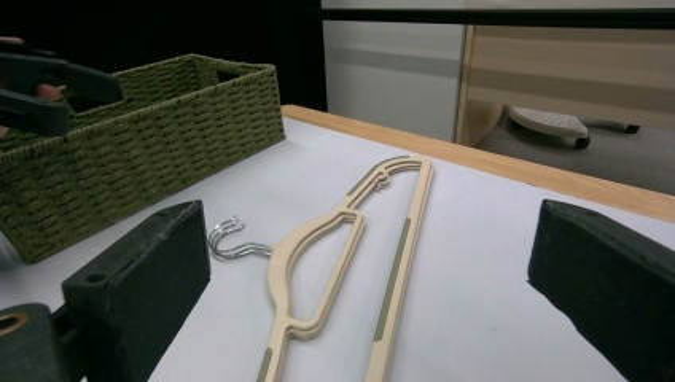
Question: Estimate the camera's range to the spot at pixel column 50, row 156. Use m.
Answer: About 0.4m

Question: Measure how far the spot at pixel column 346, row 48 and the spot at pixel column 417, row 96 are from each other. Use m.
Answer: About 0.4m

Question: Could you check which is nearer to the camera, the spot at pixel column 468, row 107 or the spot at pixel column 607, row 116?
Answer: The spot at pixel column 607, row 116

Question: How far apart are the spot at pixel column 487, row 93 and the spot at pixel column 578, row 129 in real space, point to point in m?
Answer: About 0.6m

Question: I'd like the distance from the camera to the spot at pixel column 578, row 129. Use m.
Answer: About 1.6m

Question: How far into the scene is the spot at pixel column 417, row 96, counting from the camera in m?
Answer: About 1.6m

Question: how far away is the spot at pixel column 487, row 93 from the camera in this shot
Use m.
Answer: About 1.4m

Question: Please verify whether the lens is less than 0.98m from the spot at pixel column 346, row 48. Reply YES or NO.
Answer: NO

